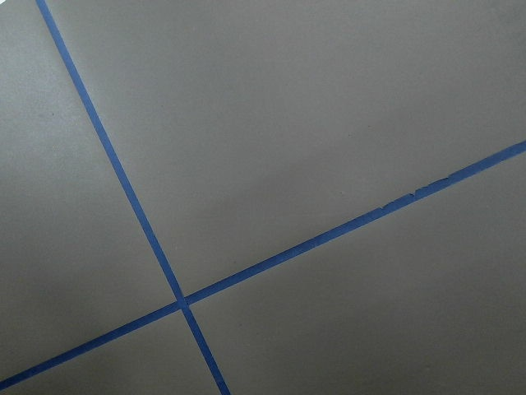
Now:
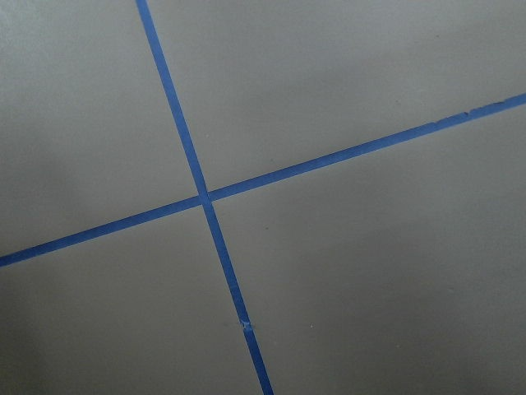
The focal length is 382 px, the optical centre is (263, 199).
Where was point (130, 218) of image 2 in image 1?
[123, 327]
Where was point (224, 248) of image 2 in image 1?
[206, 347]
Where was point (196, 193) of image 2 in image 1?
[174, 299]
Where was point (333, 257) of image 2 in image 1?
[305, 345]
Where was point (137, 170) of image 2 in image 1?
[123, 285]
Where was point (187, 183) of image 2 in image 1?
[165, 291]
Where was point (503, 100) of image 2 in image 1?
[447, 176]
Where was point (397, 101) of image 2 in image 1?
[341, 193]
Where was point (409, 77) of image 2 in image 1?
[349, 169]
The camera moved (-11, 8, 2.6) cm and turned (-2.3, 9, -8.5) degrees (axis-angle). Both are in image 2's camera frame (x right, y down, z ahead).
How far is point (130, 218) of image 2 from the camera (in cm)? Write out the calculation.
In image 1: (123, 327)
Lens distortion: small
Corrected for the turn = (123, 327) rotated by (2.3, -9, 8.5) degrees = (34, 291)
Disparity in x = 34 − 130 = -96 px
Pixels from centre = 34 − 263 = -229 px
Depth = (focal length × move right − pixels from centre × move ahead) / disparity = (382 × (-11) − (-229) × 2.6) / (-96) = (-4202 − (-595.4)) / (-96) = -3606.6 / (-96) = 37.6 cm
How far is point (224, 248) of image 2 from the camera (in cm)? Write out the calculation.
In image 1: (206, 347)
Lens distortion: small
Corrected for the turn = (206, 347) rotated by (2.3, -9, 8.5) degrees = (123, 321)
Disparity in x = 123 − 224 = -101 px
Pixels from centre = 123 − 263 = -140 px
Depth = (focal length × move right − pixels from centre × move ahead) / disparity = (382 × (-11) − (-140) × 2.6) / (-101) = (-4202 − (-364)) / (-101) = -3838 / (-101) = 38.0 cm
